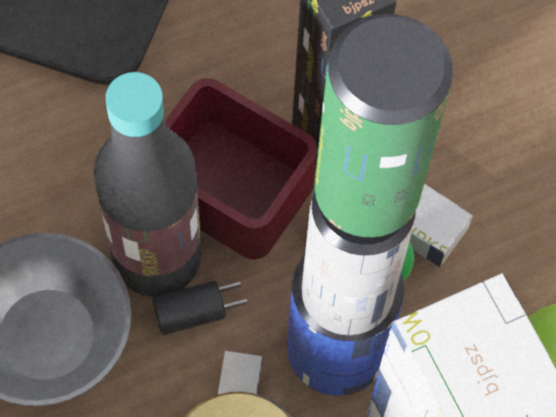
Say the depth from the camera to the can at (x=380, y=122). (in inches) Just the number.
24.7
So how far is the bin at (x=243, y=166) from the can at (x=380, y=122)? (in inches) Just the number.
16.4
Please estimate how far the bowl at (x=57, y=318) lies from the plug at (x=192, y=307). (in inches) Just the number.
3.6
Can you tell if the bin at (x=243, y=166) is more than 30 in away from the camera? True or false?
true
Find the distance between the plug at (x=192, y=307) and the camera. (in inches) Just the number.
38.5
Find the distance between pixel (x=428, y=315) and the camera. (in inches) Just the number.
30.5
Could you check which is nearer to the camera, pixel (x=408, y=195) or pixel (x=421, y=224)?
pixel (x=408, y=195)
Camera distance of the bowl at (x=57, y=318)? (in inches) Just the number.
39.0
